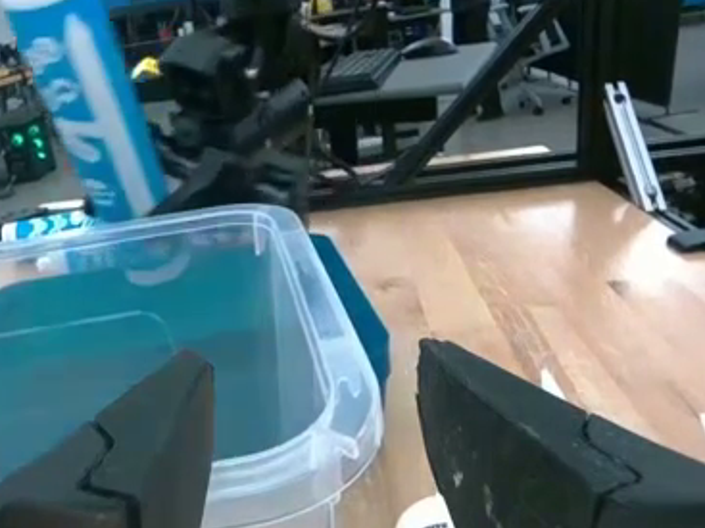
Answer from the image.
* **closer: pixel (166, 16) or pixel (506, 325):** pixel (506, 325)
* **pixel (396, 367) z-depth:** 0.421 m
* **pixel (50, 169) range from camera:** 4.490 m
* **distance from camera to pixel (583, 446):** 0.071 m
